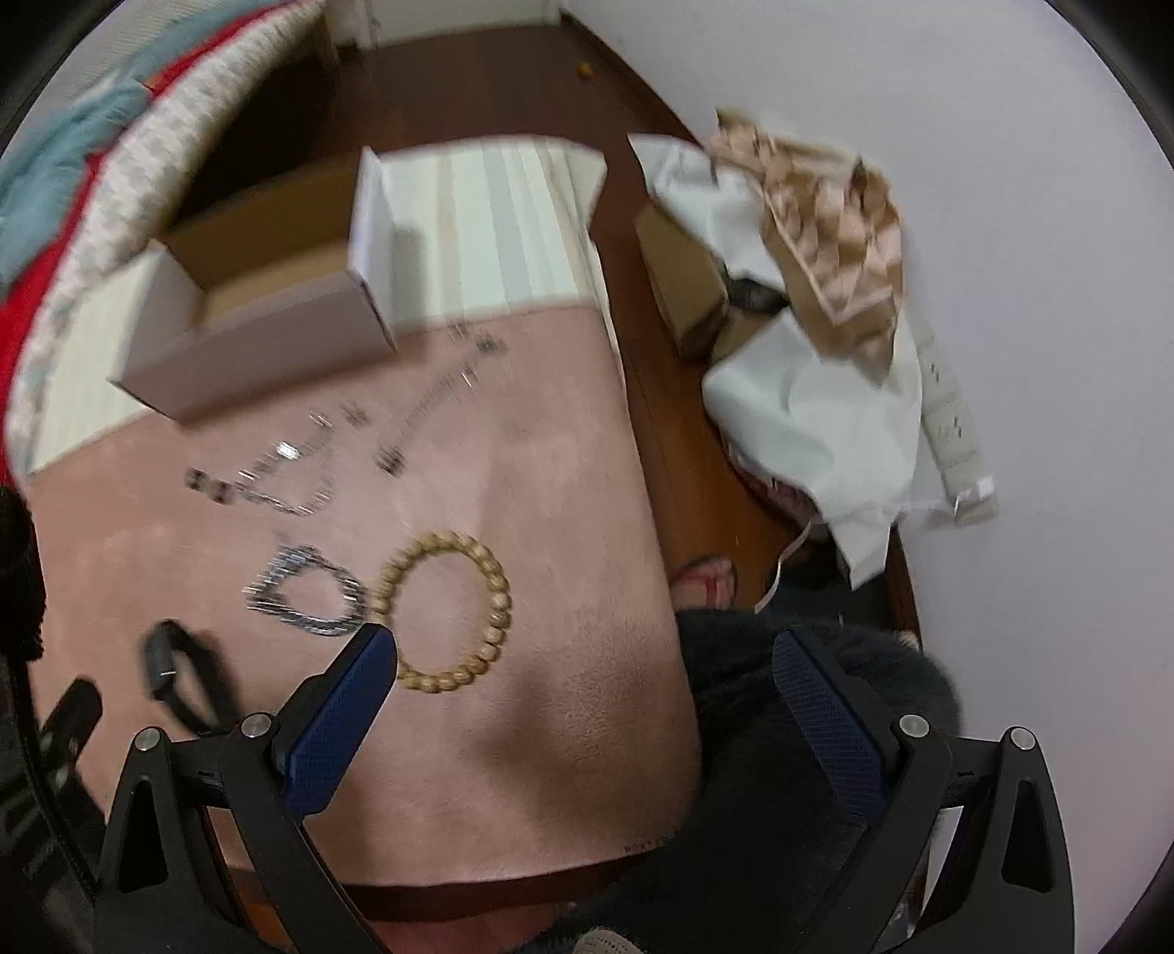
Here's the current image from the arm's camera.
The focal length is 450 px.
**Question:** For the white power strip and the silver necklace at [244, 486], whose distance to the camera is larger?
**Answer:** the white power strip

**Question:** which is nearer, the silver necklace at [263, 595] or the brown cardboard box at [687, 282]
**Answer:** the silver necklace

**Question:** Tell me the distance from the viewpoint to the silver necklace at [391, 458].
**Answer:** 22.7 cm

